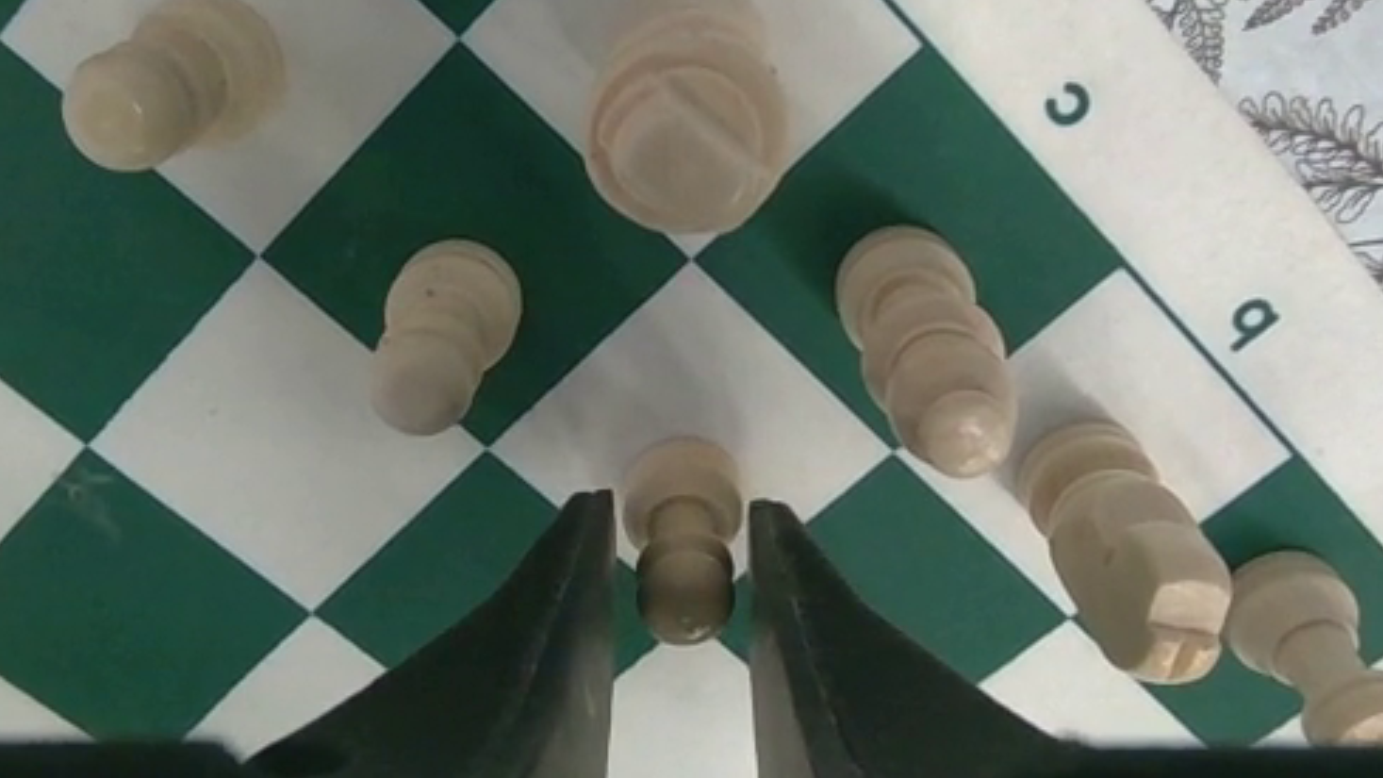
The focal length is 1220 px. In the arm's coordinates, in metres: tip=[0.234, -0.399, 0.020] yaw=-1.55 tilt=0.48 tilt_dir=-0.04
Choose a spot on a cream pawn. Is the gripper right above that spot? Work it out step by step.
Cream pawn: at (683, 493)
Going straight down, the gripper lands at: (687, 520)
Gap right in the image ≈ -0.001 m
Gap up in the image ≈ 0.002 m
Image right, in the arm's axes = (cos(yaw), sin(yaw)) = (cos(-1.55), sin(-1.55)) = (0.021, -1.000)
Image up, in the arm's axes = (-sin(yaw), cos(yaw)) = (1.000, 0.021)
Move = gap right · image right + gap up · image up = -0.001 · (0.021, -1.000) + 0.002 · (1.000, 0.021) = (0.002, 0.001) m
Target = tip + move = (0.234, -0.399) + (0.002, 0.001) = (0.236, -0.398) m
Length of the move = √(0.002² + 0.001²) = 0.002 m
Lined up (within 0.02 m)? 0.002 < 0.02, so yes
